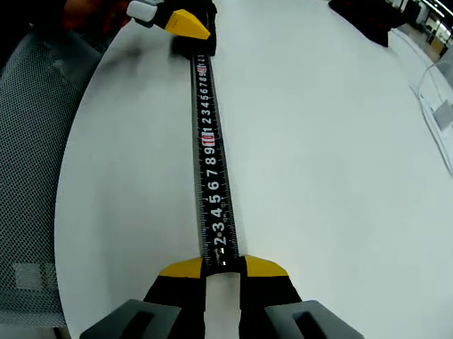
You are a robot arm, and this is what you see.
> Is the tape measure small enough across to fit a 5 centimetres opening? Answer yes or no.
yes
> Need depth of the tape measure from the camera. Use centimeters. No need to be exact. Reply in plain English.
From the lens, the tape measure is about 11 centimetres away.
